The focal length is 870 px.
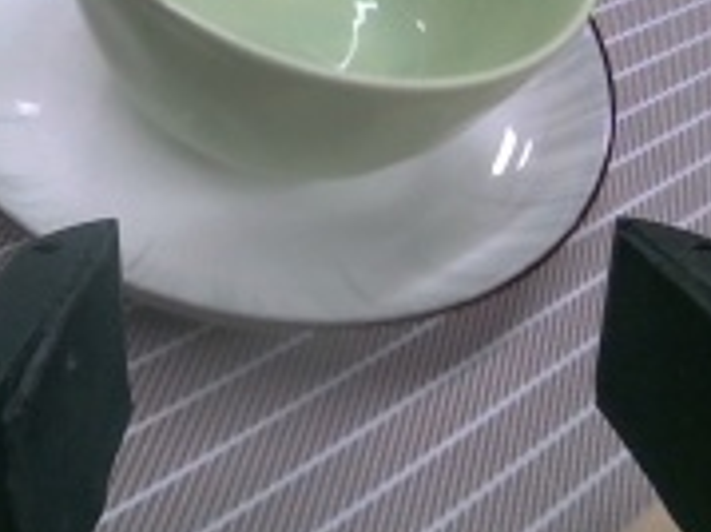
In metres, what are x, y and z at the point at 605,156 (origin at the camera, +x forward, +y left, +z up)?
(0.217, -0.061, 0.027)

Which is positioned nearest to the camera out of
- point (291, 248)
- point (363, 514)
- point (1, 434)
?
point (1, 434)

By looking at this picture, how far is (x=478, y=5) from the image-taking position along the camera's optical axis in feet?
0.720

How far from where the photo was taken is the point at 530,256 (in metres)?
0.197

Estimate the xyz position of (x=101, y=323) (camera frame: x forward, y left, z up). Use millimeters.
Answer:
(90, 27, -6)

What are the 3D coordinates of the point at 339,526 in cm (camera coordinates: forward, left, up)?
(18.5, 0.4, -5.5)

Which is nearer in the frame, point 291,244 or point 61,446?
point 61,446

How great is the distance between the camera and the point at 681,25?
0.312 meters

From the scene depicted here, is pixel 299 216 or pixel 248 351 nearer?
pixel 248 351

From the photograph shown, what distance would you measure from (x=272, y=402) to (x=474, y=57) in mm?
97

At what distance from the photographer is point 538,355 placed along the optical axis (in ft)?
0.730

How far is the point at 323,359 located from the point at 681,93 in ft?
0.547

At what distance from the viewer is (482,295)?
7.30 inches

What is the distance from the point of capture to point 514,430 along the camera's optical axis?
0.210 metres

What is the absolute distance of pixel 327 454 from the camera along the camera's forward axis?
0.192 meters

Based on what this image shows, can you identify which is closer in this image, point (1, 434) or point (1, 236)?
point (1, 434)

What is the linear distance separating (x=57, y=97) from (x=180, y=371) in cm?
8.0

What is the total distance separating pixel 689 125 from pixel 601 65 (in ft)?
0.215

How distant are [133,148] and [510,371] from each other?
0.109 m

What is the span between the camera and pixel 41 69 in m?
0.214

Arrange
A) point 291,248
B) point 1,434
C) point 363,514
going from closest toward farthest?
point 1,434
point 363,514
point 291,248

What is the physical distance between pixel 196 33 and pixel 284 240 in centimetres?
7.7

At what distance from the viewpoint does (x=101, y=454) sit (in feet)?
0.296
